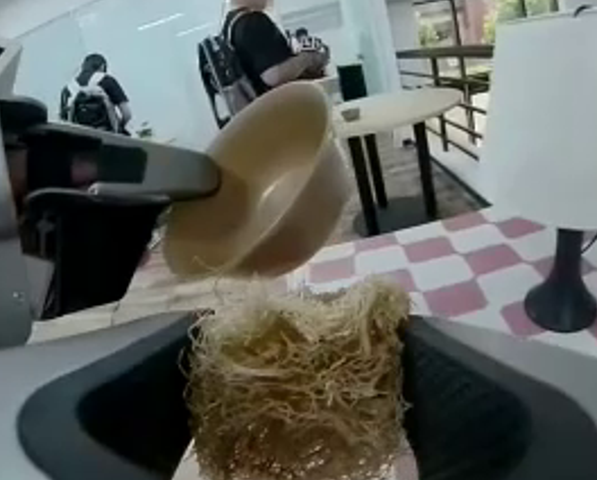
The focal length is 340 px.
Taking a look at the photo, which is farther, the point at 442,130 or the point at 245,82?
the point at 442,130

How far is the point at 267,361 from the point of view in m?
0.080

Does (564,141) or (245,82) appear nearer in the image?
(564,141)

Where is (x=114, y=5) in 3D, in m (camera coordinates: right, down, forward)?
(-2.019, -2.380, 2.819)

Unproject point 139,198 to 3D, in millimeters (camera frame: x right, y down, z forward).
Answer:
(-83, -19, 170)

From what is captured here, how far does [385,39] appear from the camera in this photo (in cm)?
292.4

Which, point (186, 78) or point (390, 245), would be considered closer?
point (390, 245)

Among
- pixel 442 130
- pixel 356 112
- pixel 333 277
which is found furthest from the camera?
pixel 442 130

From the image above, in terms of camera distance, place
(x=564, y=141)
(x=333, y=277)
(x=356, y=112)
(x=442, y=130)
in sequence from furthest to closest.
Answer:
(x=442, y=130) > (x=356, y=112) > (x=333, y=277) > (x=564, y=141)

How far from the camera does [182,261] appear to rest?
0.191 m

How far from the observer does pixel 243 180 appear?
21.7 cm

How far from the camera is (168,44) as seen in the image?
304.4 cm

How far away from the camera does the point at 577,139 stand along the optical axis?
0.223 m

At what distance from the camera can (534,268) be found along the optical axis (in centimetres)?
47.8

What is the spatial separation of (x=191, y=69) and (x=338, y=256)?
3304mm

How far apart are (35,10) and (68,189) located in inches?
184.14

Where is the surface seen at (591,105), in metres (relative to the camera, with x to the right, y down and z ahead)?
(0.236, -0.094, 0.207)

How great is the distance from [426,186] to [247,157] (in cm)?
197.0

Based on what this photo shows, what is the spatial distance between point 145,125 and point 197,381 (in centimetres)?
339.1

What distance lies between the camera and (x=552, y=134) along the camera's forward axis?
237 mm

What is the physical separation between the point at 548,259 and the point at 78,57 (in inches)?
172.99

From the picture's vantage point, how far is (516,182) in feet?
0.915

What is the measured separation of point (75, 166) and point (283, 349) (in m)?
0.139
